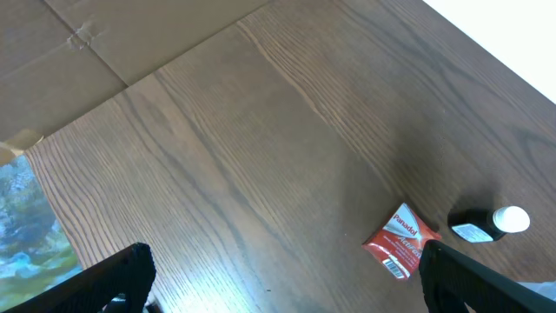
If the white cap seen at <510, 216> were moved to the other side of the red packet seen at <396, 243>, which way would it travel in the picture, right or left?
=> Left.
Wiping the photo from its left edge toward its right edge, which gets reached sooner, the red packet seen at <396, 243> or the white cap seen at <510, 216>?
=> The red packet.
